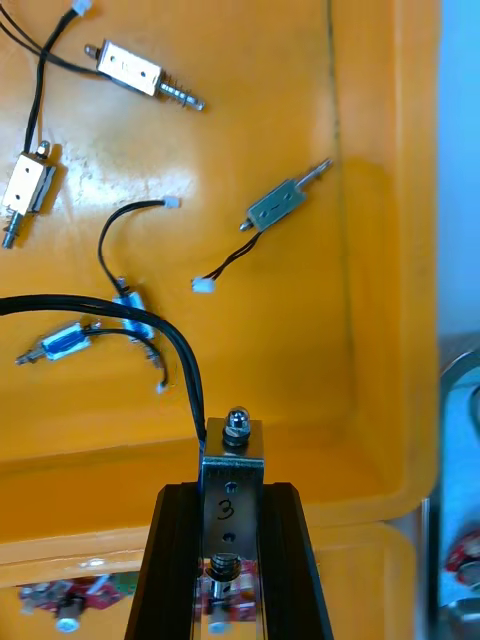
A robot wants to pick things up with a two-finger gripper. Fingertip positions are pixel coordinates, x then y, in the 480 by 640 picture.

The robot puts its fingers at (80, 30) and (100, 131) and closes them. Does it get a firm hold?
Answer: No

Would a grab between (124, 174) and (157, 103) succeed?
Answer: No

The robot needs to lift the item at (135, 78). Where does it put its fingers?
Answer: [[138, 118], [161, 44]]

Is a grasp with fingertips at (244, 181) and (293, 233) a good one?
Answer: Yes

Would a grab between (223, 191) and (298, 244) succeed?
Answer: Yes

